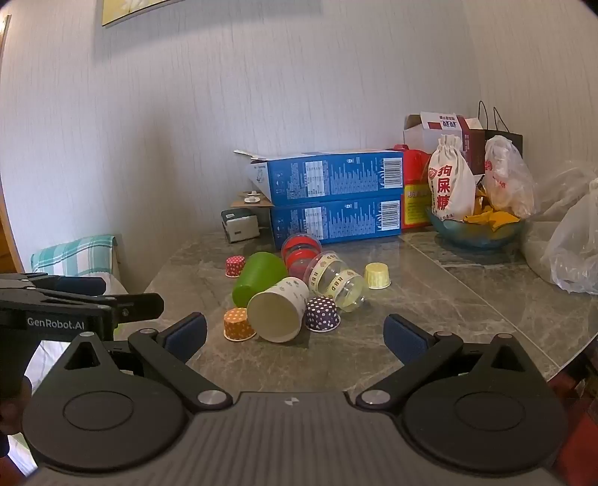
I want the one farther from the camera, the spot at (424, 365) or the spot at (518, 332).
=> The spot at (518, 332)
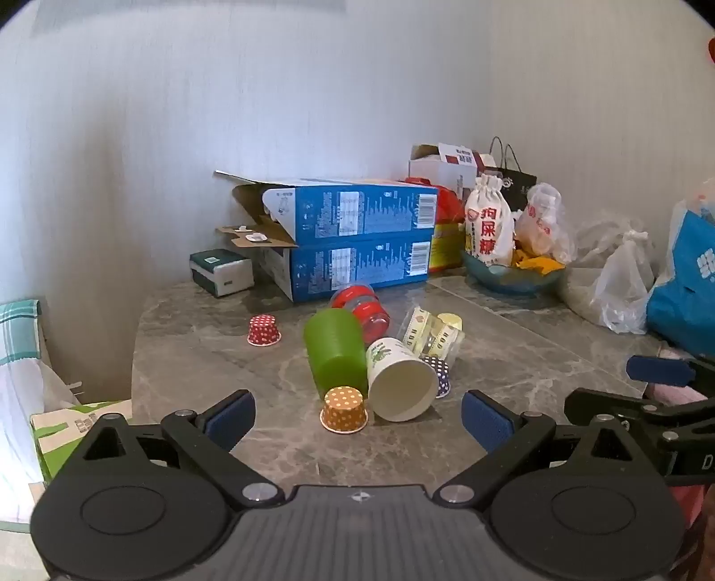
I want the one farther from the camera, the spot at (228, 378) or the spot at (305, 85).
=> The spot at (305, 85)
